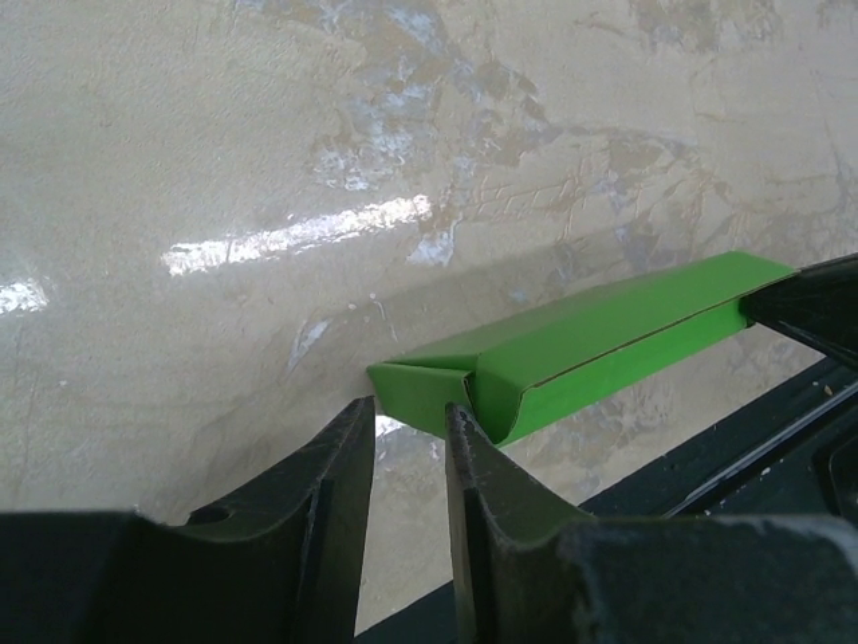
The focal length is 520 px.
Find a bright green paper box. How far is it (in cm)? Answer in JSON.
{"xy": [526, 369], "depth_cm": 13.9}
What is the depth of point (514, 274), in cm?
24.9
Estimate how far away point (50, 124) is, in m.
0.173
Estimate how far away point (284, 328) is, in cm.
20.3
